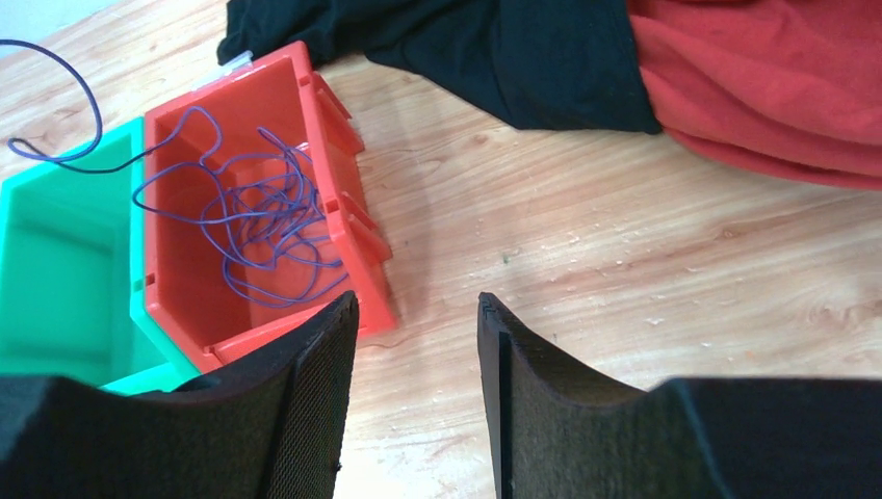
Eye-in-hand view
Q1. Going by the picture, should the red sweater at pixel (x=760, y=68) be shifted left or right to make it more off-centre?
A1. right

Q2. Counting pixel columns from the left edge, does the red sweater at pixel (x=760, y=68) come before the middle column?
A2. no

